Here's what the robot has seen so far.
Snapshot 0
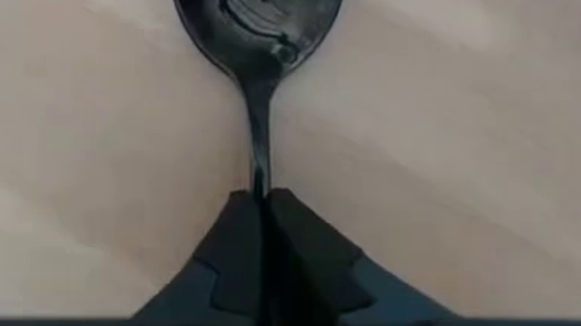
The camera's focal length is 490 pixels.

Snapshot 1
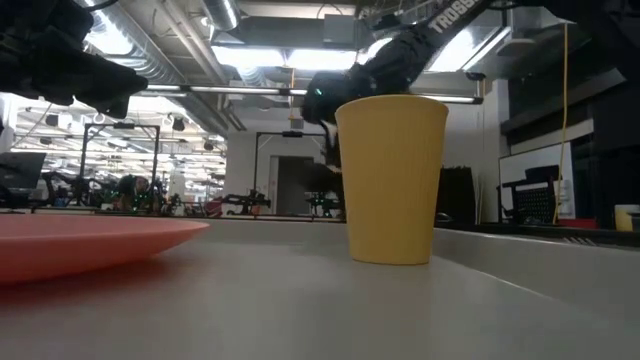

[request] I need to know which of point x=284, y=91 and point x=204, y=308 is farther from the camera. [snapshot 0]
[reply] point x=284, y=91
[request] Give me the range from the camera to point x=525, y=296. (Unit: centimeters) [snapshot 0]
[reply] I'd estimate 12.0 cm.
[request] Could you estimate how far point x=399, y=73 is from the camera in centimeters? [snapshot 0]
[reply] Depth: 11.8 cm.
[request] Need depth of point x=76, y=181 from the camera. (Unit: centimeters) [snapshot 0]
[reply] 10.7 cm or so.
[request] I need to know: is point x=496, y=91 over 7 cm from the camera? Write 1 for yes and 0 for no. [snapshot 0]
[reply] 1
